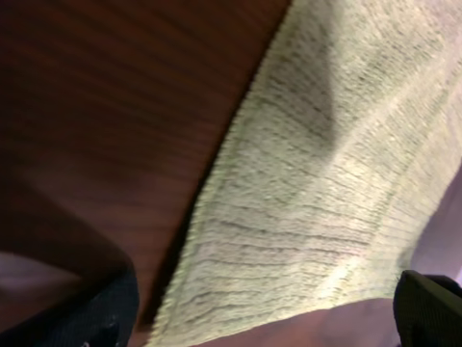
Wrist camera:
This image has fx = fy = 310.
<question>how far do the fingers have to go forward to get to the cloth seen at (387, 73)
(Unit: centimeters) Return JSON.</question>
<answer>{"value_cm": 8.5}</answer>
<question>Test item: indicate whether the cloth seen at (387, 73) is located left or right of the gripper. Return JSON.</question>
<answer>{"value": "right"}</answer>
